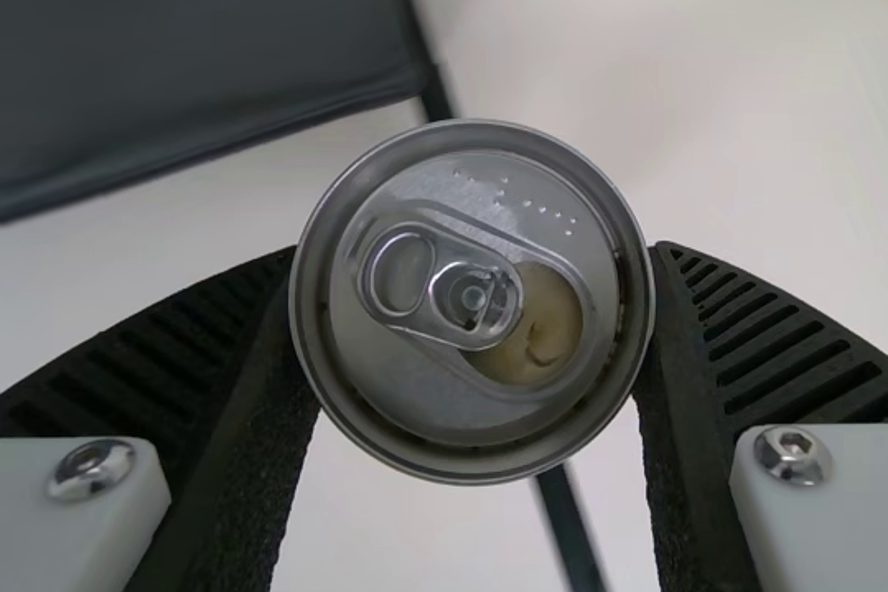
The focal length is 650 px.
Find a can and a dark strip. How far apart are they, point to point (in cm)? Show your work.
Can: at (473, 291), depth ≈ 9.6 cm
Dark strip: at (554, 485), depth ≈ 30.3 cm
Difference in the image plane ≈ 11.6 cm
Depth difference = 30.3 − 9.6 = 20.7 cm
Straight-line distance = √(difference in the image plane² + depth difference²) = √(11.6² + 20.7²) = 23.7 cm
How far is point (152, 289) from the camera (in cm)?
32.1
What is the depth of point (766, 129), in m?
0.33
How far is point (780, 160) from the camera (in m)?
0.33
